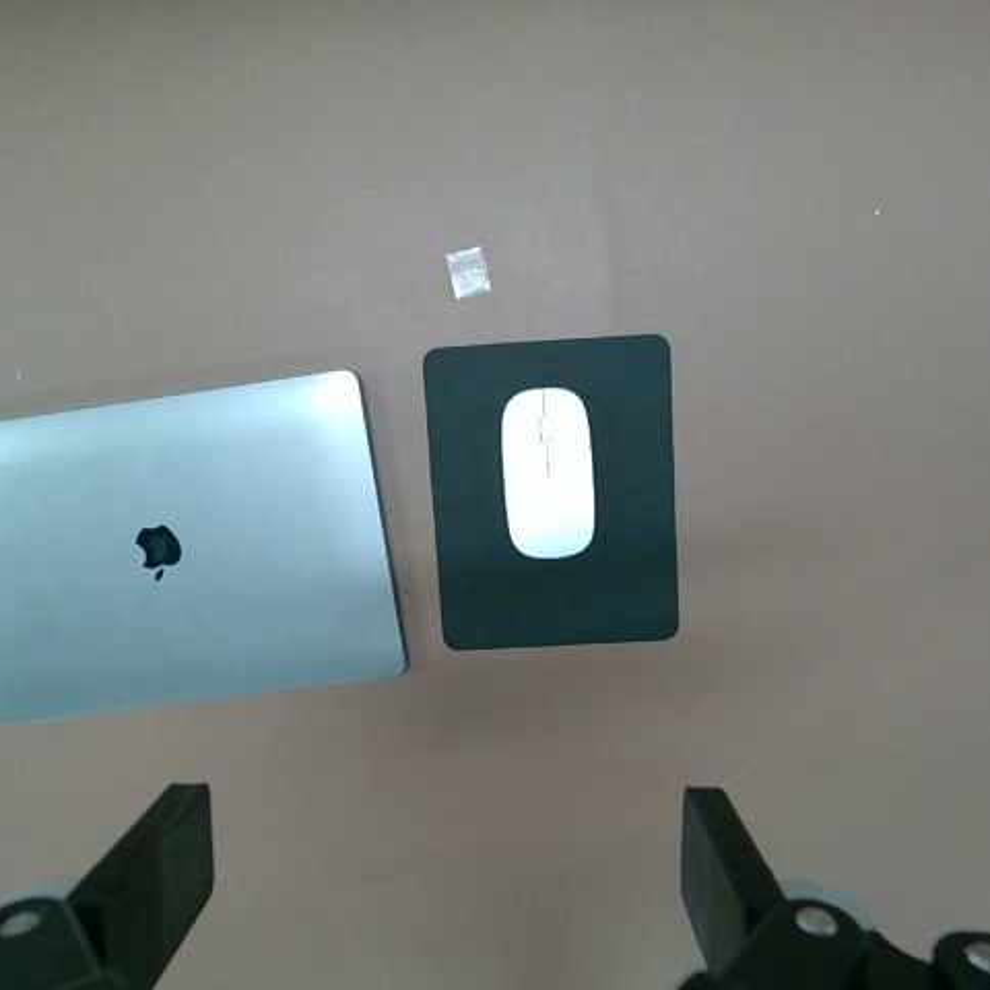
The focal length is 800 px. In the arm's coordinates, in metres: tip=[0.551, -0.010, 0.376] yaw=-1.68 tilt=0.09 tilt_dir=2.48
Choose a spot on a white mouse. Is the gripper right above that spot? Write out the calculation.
White mouse: at (545, 421)
Where the gripper would land: (509, 505)
Gap right in the image ≈ 0.024 m
Gap up in the image ≈ 0.056 m
Image right, in the arm's axes = (cos(yaw), sin(yaw)) = (cos(-1.68), sin(-1.68)) = (-0.109, -0.994)
Image up, in the arm's axes = (-sin(yaw), cos(yaw)) = (0.994, -0.109)
Move = gap right × image right + gap up × image up = 0.024 × (-0.109, -0.994) + 0.056 × (0.994, -0.109) = (0.053, -0.030) m
Target = tip + move = (0.551, -0.010) + (0.053, -0.030) = (0.604, -0.040) m
Distance to move = √(0.053² + (-0.030)²) = 0.061 m
Lined up (within 0.02 m)? 0.061 ≥ 0.02, so no
